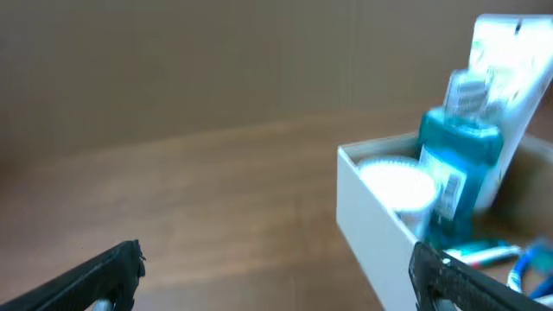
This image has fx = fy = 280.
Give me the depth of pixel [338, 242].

Roughly 31.8 centimeters.

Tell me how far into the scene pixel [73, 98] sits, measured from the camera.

Roughly 53.3 centimeters.

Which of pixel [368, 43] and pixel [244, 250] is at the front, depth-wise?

Pixel [244, 250].

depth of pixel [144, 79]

Roughly 53.8 centimeters.

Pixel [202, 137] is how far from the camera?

Roughly 60.7 centimeters.

